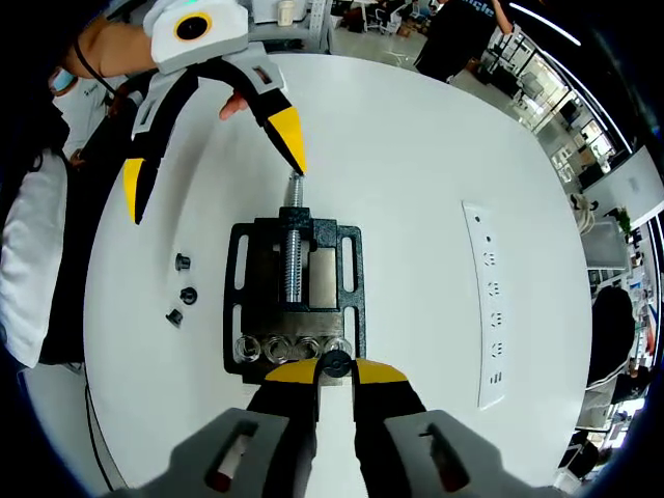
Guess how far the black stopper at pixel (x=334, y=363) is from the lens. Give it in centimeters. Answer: 11.9 centimeters
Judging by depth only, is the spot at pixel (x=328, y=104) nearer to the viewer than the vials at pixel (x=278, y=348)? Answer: no
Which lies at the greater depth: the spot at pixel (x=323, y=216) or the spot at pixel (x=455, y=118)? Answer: the spot at pixel (x=455, y=118)
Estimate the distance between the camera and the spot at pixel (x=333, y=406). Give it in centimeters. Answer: 18.1 centimeters
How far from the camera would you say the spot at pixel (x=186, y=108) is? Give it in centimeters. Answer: 27.1 centimeters
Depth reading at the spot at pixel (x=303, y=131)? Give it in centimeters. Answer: 27.5 centimeters
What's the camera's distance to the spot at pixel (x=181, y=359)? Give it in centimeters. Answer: 17.0 centimeters
